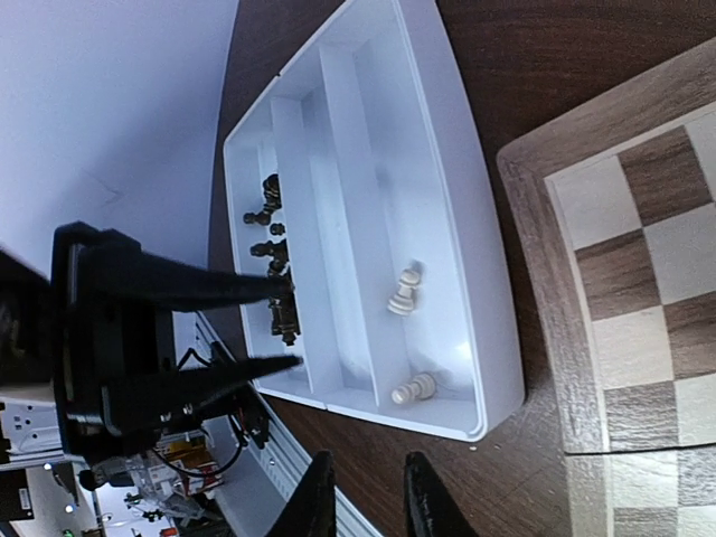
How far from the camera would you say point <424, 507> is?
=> ~6.5 cm
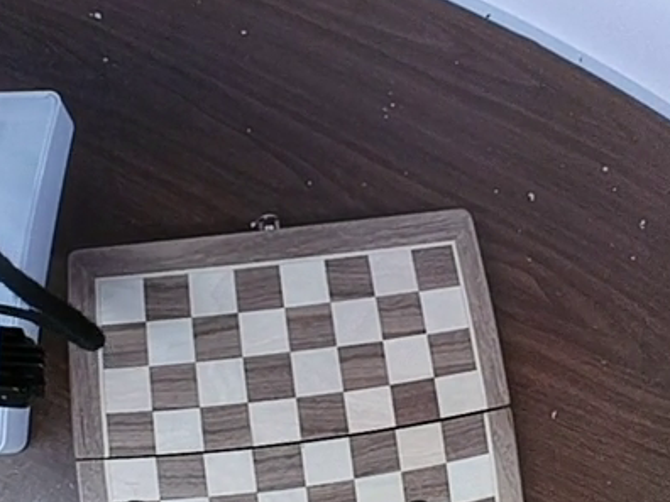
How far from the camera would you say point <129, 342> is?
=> ~35.5 cm
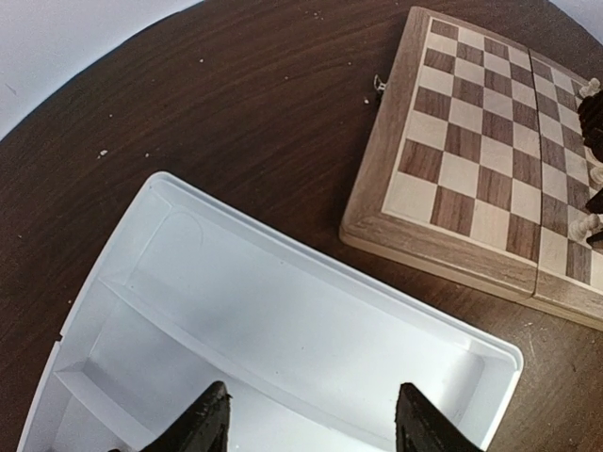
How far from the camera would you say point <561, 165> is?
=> ~21.0 cm
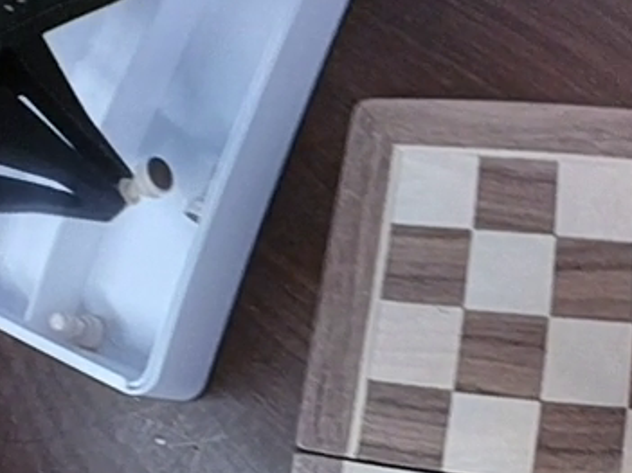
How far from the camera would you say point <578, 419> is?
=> ~18.5 cm
